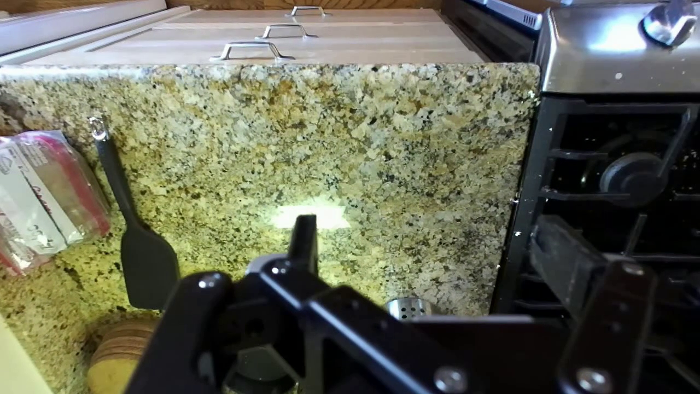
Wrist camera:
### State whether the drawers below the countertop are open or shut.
Shut

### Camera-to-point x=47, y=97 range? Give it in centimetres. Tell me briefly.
53.8cm, roughly.

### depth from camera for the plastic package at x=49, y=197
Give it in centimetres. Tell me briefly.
Roughly 55.0cm.

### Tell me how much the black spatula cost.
The photo can't show what the spatula cost, so I can't tell.

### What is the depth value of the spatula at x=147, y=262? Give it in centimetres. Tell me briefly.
It's about 67.4cm away.

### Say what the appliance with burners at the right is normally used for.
Cooking food

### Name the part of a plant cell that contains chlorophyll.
Chlorophyll is found in the chloroplasts of a plant cell.

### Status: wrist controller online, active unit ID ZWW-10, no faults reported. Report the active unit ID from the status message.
The active unit ID is ZWW-10.

